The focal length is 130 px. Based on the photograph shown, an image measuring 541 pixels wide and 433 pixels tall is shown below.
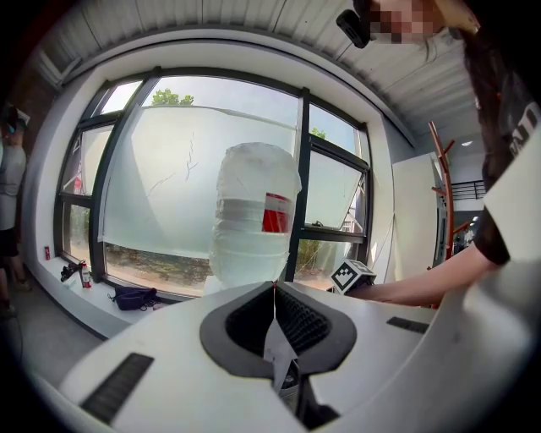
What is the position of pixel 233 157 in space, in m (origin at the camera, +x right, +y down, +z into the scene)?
(-0.109, -0.173, 0.336)

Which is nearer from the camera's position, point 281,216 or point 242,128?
point 281,216

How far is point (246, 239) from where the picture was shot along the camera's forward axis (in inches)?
12.35

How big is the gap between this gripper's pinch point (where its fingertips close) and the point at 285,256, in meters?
0.274

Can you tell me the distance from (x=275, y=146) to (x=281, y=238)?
270 millimetres

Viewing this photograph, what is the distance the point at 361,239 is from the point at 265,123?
1522mm

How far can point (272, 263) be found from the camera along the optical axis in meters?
0.342

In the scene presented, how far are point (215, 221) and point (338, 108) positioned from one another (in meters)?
1.907

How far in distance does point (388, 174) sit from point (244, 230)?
5.201 feet

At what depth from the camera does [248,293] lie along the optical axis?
8.5 centimetres

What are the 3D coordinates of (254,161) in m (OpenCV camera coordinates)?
(-0.049, -0.154, 0.331)

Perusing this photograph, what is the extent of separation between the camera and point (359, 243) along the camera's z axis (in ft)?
4.062

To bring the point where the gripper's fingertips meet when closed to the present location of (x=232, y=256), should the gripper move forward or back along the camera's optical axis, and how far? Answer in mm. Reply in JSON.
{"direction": "forward", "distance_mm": 202}

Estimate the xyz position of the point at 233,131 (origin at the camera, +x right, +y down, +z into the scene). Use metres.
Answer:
(-0.316, -0.716, 0.913)

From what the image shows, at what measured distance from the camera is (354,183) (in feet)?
4.094

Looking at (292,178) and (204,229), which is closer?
(292,178)

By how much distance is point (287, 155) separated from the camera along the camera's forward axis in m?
0.370

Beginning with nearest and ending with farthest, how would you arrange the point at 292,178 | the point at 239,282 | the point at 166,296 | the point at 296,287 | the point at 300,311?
the point at 300,311 < the point at 296,287 < the point at 239,282 < the point at 292,178 < the point at 166,296

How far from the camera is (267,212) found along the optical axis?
324 millimetres

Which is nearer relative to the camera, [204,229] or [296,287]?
[296,287]

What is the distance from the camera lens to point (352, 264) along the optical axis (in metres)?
0.264

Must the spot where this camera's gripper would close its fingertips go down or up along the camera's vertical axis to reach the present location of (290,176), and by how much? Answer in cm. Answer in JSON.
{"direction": "up", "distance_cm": 17.8}

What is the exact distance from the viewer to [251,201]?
1.038 ft

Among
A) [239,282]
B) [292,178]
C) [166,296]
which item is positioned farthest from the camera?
[166,296]

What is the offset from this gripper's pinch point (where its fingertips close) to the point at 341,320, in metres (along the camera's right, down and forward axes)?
(0.028, -0.001, -0.059)

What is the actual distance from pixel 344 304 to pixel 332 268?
1433 millimetres

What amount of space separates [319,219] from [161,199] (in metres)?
1.313
